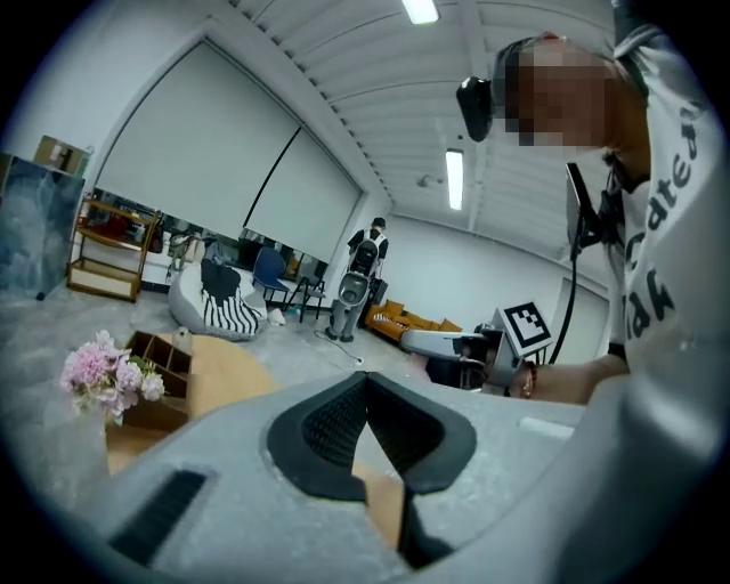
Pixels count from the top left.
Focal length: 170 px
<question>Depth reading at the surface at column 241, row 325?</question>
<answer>1.26 m.</answer>
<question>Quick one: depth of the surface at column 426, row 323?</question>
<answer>3.25 m.</answer>
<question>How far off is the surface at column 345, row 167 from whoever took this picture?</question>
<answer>2.63 m.</answer>
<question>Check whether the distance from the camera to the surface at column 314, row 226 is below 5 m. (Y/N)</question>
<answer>Y.</answer>
